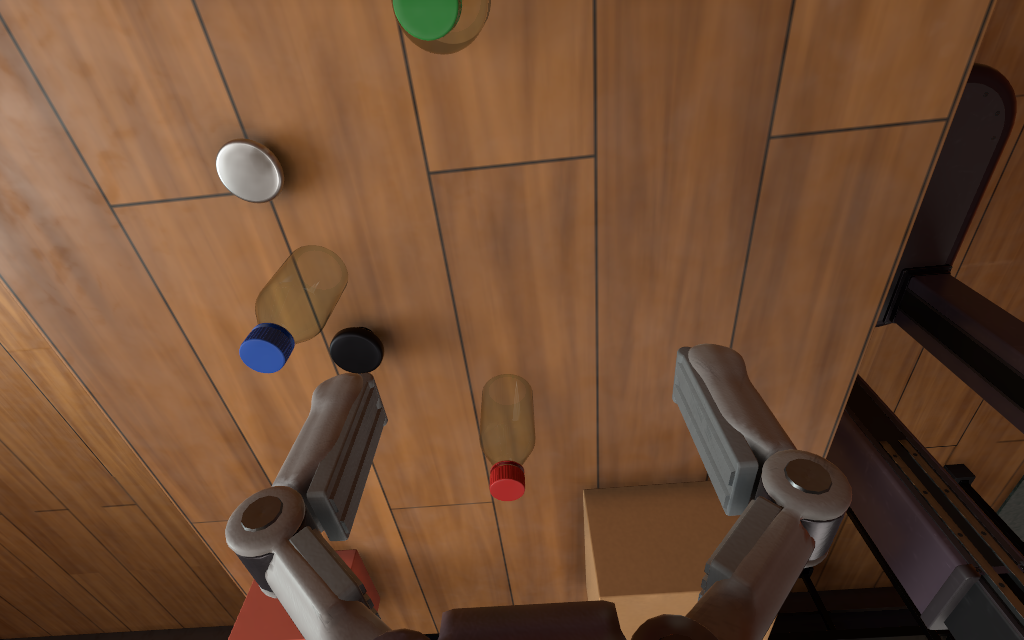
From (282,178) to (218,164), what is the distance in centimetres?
4.8

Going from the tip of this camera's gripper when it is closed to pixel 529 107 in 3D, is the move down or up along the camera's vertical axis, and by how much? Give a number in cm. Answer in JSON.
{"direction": "up", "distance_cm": 18.1}

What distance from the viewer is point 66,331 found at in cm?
50.3

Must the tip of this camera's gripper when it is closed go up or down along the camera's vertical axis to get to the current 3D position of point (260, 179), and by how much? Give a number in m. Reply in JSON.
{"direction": "up", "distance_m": 0.128}

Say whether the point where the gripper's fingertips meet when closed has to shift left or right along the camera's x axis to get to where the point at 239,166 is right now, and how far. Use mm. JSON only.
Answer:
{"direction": "left", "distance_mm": 220}

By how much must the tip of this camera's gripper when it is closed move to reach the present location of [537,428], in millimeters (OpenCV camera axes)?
(27, 113, 467)

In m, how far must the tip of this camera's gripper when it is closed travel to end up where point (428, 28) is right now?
0.207

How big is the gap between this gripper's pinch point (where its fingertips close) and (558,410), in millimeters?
462

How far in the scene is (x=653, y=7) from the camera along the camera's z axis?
351 mm

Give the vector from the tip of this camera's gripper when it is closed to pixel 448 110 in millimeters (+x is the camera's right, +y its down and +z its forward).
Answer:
(-53, -179, 269)

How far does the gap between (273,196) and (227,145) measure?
48mm

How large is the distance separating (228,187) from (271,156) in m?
0.048

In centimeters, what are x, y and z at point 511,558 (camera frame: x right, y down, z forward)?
(-0.1, 35.5, 73.9)

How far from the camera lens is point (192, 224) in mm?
440

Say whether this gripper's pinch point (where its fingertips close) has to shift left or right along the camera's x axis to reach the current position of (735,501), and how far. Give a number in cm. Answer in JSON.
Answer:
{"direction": "right", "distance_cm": 3.8}

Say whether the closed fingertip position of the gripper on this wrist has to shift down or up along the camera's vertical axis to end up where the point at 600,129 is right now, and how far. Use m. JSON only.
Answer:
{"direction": "up", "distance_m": 0.168}

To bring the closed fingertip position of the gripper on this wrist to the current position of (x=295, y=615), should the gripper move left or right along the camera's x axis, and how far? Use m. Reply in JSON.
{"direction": "left", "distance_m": 0.036}

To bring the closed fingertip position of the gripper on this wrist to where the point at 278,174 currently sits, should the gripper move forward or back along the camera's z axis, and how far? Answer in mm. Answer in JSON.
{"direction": "forward", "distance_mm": 279}

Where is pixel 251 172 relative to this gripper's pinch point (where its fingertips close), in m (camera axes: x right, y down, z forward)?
(-0.212, -0.133, 0.277)

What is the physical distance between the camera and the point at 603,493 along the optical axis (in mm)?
640
